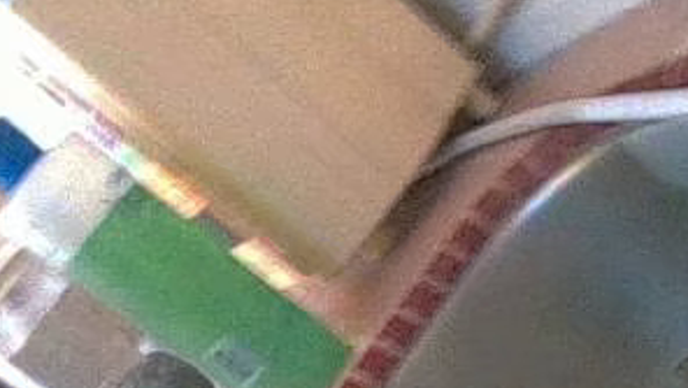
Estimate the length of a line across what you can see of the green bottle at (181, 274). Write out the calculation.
Actual size ≈ 5.8 cm
Endpoints: (142, 330), (212, 232)
Size in the image = √((212 − 142)² + (330 − 232)²) = 120 px
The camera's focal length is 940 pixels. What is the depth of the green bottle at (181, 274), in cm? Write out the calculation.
Distance from the camera = focal length × actual size / size in the image = 940 × 5.8 / 120 = 45.4 cm
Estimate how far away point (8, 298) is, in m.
0.80
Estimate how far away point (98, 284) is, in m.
0.43
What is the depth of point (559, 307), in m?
0.43
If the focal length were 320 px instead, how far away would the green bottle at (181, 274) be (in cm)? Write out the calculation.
Distance from the camera = focal length × actual size / size in the image = 320 × 5.8 / 120 = 15.5 cm
